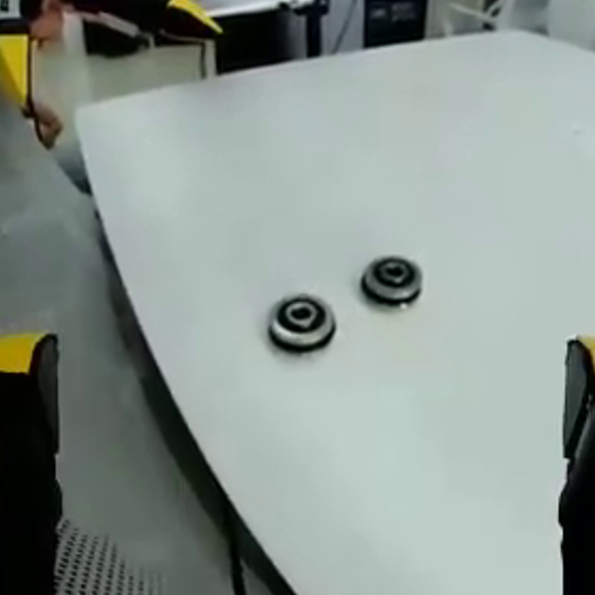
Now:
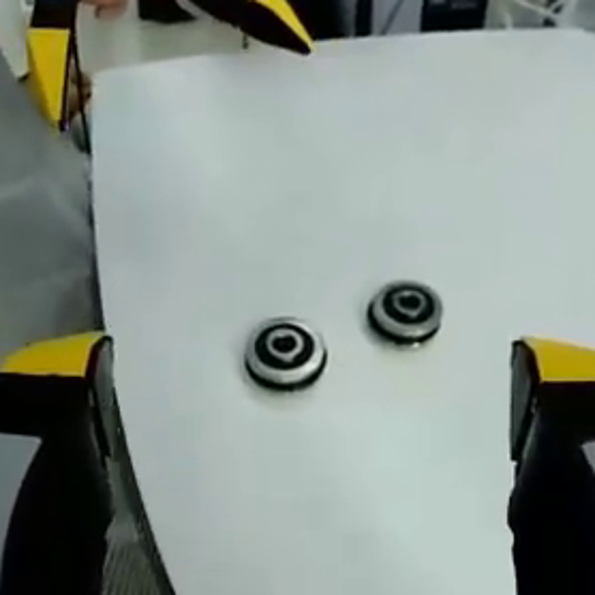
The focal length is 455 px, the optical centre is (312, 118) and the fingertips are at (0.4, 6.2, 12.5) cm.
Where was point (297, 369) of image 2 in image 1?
[313, 333]
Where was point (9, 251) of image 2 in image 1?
[27, 279]
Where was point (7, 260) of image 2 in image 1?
[26, 286]
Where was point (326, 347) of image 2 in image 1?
[334, 314]
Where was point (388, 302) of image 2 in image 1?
[377, 273]
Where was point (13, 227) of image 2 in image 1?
[29, 257]
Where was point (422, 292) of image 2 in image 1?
[404, 263]
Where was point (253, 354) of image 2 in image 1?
[275, 323]
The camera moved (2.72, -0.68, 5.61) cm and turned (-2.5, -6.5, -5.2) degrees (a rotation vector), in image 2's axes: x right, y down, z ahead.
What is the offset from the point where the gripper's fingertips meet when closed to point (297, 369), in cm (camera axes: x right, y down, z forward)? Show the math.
Same point in image 1: (313, 333)
Lens distortion: too large to triangulate
Depth by eye ≈ 20.4 cm
Right of the camera ≈ -0.7 cm
Down from the camera ≈ 12.6 cm
From the fingertips = (right, down, depth) - fingertips = (-0.7, 12.6, 20.4) - (0.4, 6.2, 12.5) = (-1.1, 6.4, 7.9) cm
Between the fingers? no
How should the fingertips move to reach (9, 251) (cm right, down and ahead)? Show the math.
Same point in image 1: (27, 279)
Lens distortion: too large to triangulate
Depth by eye ≈ 23.8 cm
Right of the camera ≈ -19.6 cm
Down from the camera ≈ 8.6 cm
From the fingertips = (right, down, depth) - fingertips = (-19.6, 8.6, 23.8) - (0.4, 6.2, 12.5) = (-20.0, 2.4, 11.3) cm
Between the fingers? no
